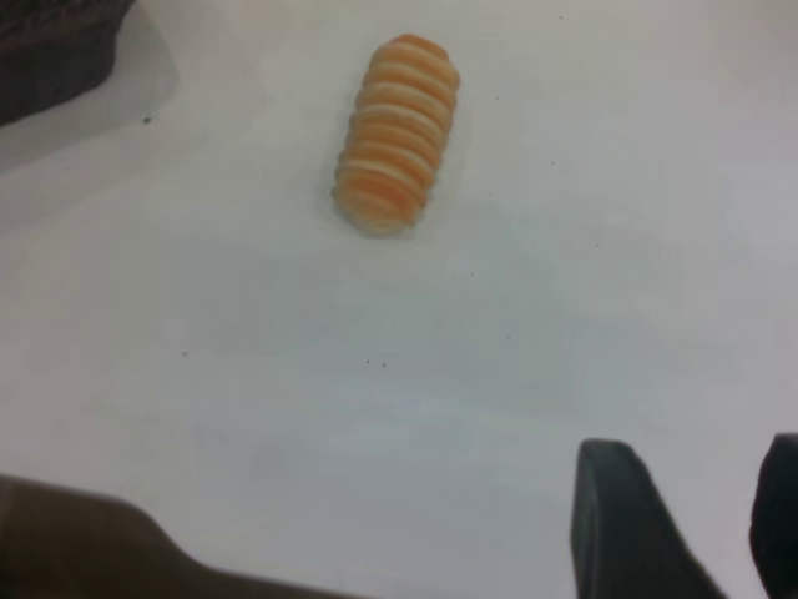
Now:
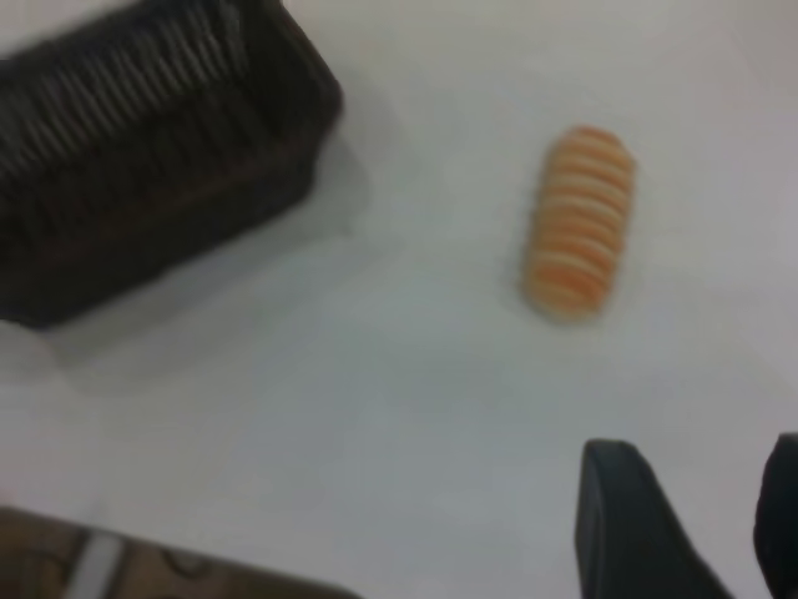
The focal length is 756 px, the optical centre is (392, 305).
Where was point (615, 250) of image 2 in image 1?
[433, 164]
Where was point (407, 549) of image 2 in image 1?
[198, 463]
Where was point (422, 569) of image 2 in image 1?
[213, 483]
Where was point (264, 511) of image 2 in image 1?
[38, 423]
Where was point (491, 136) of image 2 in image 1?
[315, 34]
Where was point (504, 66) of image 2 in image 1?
out of view
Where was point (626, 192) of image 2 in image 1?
[448, 107]
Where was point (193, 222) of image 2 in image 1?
out of view
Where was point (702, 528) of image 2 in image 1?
[492, 439]
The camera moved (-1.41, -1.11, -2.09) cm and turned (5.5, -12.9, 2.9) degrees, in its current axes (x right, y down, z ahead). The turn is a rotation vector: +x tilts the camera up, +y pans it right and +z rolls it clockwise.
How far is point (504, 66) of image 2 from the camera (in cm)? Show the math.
Same point in image 1: out of view, so can't triangulate
Depth by eye ~ 62.3 cm
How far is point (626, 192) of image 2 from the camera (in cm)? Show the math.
Same point in image 1: (448, 107)
Lens distortion: small
Without the rotation = (448, 107) rotated by (-5.5, 12.9, -2.9) degrees = (613, 170)
Shift in y = 170 - 192 = -22 px
Pixels from centre = 170 - 305 = -135 px
Depth = (focal length * move down - pixels from centre * move ahead) / shift = (756 * (-1.11) - (-135) * (-2.09)) / (-22) = (-839.16 - 282.15) / (-22) = -1121.31 / (-22) = 51.0 cm
